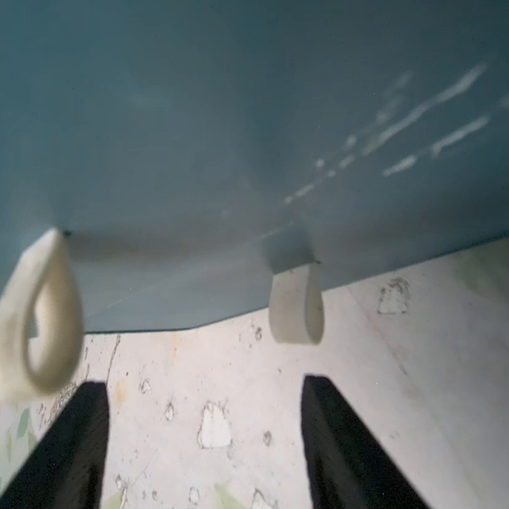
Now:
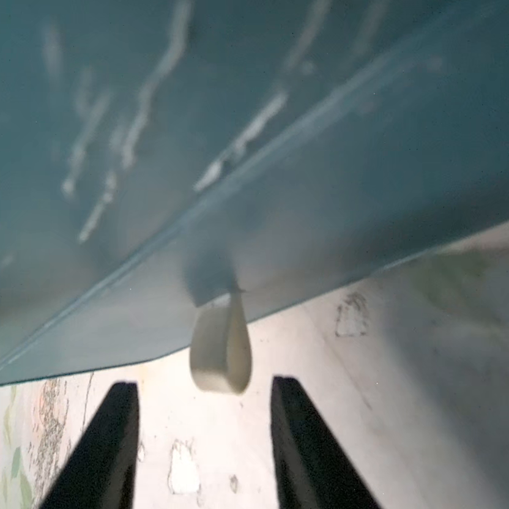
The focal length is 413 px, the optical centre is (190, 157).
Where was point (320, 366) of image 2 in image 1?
[361, 338]
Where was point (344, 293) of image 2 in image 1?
[389, 278]
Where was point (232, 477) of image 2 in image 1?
[265, 433]
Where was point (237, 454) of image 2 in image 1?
[272, 413]
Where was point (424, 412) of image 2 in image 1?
[456, 377]
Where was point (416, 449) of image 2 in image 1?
[446, 408]
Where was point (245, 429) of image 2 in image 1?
[281, 392]
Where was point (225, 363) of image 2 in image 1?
[305, 318]
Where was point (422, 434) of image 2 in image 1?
[453, 395]
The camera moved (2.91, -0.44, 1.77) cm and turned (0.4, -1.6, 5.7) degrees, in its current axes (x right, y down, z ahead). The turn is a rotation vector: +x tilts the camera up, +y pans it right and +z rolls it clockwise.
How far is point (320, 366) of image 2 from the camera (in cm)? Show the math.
Match in image 1: (361, 338)
Lens distortion: small, but non-square pixels can throw off triangulation
Estimated depth ≈ 11.9 cm
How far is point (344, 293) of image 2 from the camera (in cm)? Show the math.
Match in image 1: (389, 278)
Lens distortion: small, but non-square pixels can throw off triangulation
Estimated depth ≈ 11.6 cm
